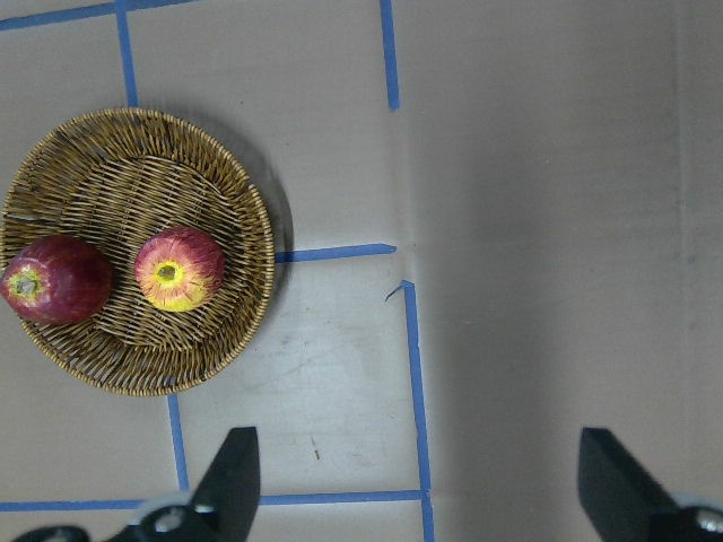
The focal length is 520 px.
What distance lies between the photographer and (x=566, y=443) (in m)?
0.475

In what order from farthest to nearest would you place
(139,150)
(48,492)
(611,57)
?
(48,492), (139,150), (611,57)

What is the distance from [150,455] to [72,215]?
24.2cm

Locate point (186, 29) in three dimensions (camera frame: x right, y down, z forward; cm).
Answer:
(-16.0, -21.3, 46.3)

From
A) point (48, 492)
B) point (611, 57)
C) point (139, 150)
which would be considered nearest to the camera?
point (611, 57)

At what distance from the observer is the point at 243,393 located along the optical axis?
1.628 feet

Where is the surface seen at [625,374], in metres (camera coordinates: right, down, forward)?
(0.230, 0.093, 0.464)

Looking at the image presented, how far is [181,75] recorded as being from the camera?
1.535 feet

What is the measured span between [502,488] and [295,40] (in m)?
0.447

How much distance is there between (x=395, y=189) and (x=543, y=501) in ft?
1.046

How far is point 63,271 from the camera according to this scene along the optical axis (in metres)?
0.424

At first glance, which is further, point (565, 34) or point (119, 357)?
point (119, 357)

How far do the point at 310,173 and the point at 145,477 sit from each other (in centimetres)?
33.9

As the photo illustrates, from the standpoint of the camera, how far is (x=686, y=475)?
469 millimetres

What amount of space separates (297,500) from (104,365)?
22.2 centimetres

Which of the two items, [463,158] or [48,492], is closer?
[463,158]

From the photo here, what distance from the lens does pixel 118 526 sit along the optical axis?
1.718ft

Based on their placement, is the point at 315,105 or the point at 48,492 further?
the point at 48,492

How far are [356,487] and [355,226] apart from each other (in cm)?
24.8

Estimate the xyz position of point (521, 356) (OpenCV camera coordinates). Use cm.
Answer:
(13.9, 7.8, 47.0)

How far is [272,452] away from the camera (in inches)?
19.69

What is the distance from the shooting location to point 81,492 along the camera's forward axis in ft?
1.713

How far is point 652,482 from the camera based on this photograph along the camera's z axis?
4.55 inches
